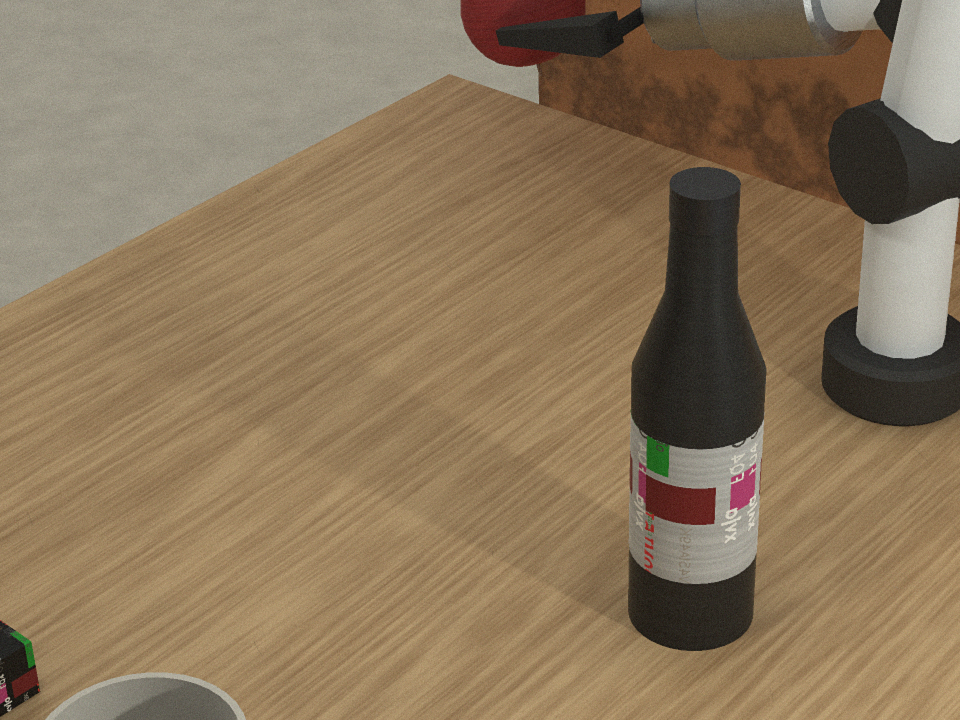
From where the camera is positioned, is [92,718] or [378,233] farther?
[378,233]

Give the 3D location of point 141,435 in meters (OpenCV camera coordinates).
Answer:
(-0.184, 0.041, 1.171)

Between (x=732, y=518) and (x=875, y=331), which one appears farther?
(x=875, y=331)

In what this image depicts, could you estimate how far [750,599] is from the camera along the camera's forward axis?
39.83 inches

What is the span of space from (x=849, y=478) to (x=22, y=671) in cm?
43.2

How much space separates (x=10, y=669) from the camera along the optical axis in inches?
38.35

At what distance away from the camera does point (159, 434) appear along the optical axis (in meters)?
1.172

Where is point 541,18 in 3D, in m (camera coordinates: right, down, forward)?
(0.039, -0.217, 1.365)

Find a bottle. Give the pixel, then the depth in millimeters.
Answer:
[696, 432], 941 millimeters

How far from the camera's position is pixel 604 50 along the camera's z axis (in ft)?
4.260

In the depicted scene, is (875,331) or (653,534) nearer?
(653,534)

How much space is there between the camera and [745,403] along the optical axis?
3.085ft

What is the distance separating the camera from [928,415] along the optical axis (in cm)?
115.3

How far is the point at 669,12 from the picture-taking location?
1.298 meters

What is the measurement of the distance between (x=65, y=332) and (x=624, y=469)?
354 mm

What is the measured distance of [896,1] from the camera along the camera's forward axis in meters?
1.201

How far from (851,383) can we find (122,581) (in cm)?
39.9

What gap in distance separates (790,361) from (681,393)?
0.974 feet
